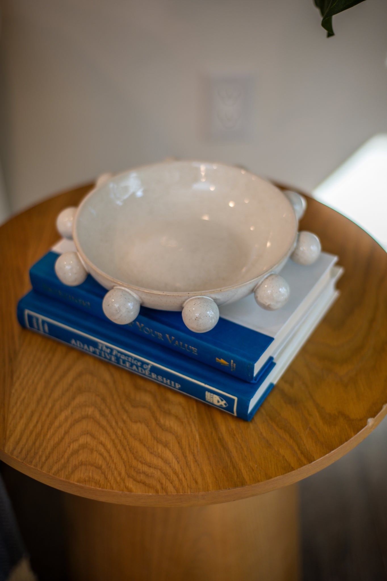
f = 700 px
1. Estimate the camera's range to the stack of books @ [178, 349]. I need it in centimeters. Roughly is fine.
72 centimeters.
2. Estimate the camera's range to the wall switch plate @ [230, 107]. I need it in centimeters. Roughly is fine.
109 centimeters.
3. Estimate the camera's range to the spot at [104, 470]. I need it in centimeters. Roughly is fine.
66 centimeters.
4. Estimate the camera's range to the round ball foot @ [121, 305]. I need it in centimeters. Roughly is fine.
67 centimeters.
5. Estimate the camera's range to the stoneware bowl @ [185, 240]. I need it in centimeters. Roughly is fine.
80 centimeters.
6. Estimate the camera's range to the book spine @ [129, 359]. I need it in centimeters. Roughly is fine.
74 centimeters.
